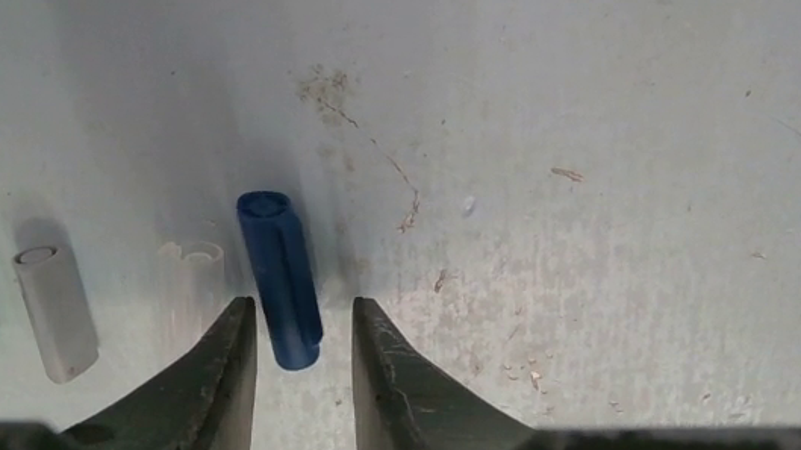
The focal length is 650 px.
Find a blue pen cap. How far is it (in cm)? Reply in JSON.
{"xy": [268, 218], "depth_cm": 13.7}
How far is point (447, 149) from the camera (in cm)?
14.1
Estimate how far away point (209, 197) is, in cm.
14.4
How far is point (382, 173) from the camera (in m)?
0.143
